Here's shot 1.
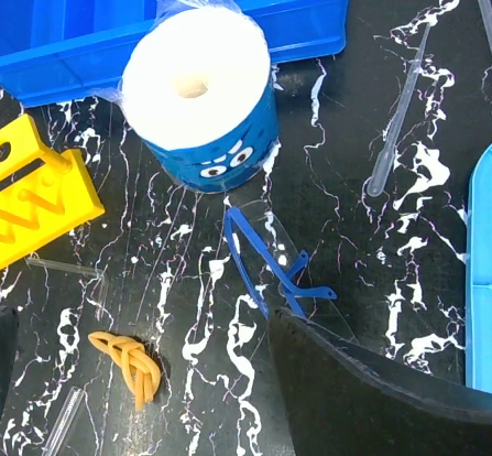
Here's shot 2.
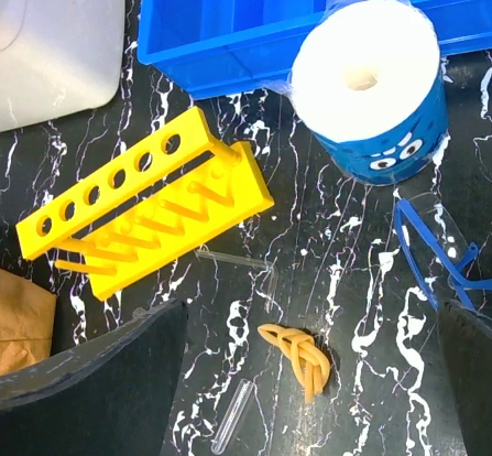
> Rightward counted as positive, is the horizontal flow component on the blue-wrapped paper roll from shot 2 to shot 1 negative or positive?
negative
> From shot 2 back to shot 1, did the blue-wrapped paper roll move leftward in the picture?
yes
